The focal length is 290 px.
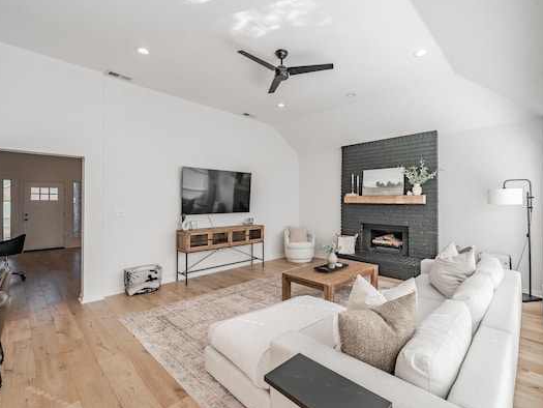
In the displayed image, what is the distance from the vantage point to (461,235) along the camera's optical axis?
4.57 metres

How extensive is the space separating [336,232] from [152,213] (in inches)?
148

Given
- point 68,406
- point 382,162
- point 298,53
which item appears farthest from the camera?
point 382,162

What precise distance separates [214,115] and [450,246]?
4253 mm

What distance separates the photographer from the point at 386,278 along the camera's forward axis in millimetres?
4820

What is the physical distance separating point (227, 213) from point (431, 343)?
4.50m

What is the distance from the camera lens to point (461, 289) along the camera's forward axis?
204 cm

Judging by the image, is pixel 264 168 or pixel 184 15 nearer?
pixel 184 15

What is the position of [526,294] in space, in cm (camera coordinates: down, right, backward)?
(126, 356, -385)

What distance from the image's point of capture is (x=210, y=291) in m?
4.17

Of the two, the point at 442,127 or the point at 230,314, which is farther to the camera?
the point at 442,127

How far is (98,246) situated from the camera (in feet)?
13.0

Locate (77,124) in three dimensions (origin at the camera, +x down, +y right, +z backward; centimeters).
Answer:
(-103, -251, -380)

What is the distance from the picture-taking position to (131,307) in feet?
11.9

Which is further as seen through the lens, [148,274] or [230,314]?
[148,274]

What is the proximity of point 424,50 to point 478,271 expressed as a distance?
2.35m

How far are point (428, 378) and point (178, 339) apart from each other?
232cm

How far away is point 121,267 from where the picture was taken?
4195mm

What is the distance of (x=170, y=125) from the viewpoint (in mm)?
4690

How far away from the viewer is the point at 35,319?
3.26m

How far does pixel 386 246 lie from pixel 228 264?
308 cm

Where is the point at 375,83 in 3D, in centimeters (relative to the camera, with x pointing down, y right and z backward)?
(-170, 148, -396)

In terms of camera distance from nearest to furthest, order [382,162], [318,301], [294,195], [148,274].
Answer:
[318,301]
[148,274]
[382,162]
[294,195]
